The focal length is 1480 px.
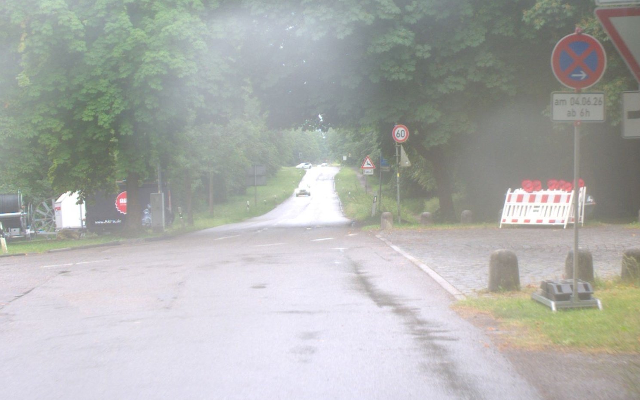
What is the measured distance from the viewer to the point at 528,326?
14.7m

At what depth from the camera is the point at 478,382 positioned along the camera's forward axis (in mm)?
10925

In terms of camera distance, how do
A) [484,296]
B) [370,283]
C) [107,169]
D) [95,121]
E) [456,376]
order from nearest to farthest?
[456,376]
[484,296]
[370,283]
[95,121]
[107,169]

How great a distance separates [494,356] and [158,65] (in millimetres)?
38334

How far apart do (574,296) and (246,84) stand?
124 feet

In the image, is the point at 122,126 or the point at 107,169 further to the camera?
the point at 107,169

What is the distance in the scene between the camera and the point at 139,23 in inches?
1980

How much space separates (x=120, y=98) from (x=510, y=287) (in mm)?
34547

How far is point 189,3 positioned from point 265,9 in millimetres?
2885

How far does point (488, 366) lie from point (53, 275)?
17669 millimetres

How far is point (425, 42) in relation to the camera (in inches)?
1953

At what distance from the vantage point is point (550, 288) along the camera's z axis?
1833 centimetres

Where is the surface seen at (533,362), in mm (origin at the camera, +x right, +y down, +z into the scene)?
(1751, 1326, 12095)

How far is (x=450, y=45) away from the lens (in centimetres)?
5184

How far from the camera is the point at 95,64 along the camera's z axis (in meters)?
52.3

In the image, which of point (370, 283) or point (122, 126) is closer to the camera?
point (370, 283)

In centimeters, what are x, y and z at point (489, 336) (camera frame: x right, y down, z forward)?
(160, 128, 1389)

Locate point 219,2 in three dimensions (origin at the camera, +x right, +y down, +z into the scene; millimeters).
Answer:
(-3692, -7201, 54288)

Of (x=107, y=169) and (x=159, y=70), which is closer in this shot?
(x=159, y=70)

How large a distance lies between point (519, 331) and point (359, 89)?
3815 cm

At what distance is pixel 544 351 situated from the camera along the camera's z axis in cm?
1282

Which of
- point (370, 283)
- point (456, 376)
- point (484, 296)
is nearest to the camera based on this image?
point (456, 376)

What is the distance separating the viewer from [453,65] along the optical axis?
2009 inches
